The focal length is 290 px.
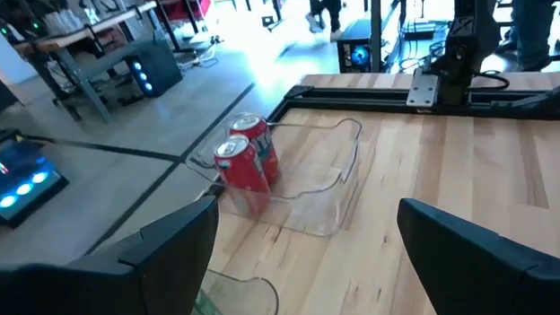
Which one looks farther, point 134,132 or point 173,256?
point 134,132

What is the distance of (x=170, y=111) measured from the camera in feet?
9.97

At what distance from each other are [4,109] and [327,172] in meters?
5.45

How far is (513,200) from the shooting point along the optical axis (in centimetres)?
40.2

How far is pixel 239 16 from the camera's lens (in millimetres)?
5012

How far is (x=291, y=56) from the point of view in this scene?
11.423 ft

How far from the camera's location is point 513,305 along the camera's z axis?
5.9cm

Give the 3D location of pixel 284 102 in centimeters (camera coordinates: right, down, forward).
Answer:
(1.2, -13.9, 74.2)

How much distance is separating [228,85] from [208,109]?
479 mm

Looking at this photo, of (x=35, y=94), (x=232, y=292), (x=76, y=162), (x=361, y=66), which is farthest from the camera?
(x=35, y=94)

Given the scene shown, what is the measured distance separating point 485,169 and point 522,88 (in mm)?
267

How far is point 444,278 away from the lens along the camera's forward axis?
0.08 metres

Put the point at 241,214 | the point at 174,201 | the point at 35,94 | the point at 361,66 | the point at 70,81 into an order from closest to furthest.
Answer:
the point at 241,214
the point at 174,201
the point at 361,66
the point at 70,81
the point at 35,94

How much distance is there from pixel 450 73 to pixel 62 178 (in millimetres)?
2797

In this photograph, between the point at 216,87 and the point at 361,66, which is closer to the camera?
the point at 361,66

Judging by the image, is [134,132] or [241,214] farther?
[134,132]

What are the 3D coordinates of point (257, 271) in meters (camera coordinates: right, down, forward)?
(-0.032, 0.161, 0.407)

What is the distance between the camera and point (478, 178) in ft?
1.46

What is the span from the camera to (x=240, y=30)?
16.106 ft

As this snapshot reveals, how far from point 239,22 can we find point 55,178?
149.54 inches

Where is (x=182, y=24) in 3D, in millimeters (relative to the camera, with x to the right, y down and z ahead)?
(-1584, -2158, 4738)

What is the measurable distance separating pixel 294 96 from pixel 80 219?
77.07 inches

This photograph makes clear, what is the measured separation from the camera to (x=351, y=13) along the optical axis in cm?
398.7
